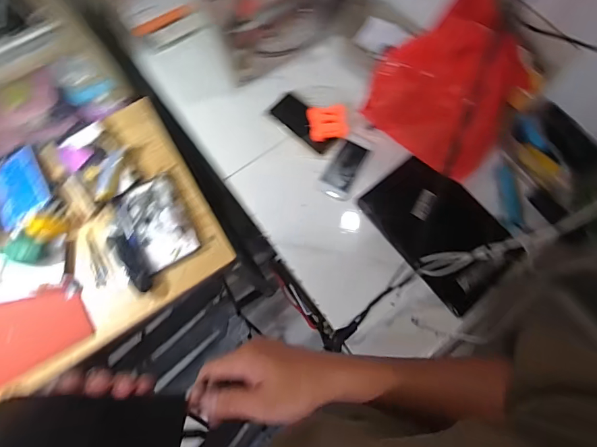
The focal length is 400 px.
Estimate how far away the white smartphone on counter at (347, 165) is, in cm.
81.6
